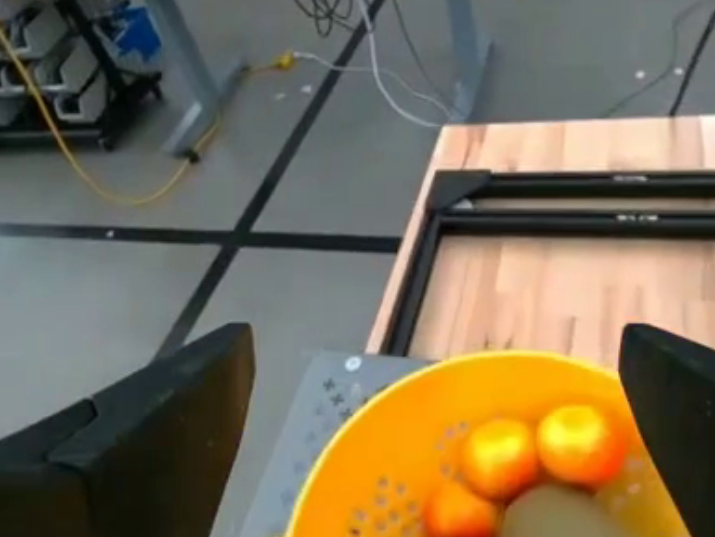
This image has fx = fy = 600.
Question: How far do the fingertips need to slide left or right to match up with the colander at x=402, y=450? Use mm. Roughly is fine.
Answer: Roughly 4 millimeters left.

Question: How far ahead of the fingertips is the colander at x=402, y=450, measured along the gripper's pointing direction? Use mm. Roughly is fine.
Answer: Around 107 millimeters to go.

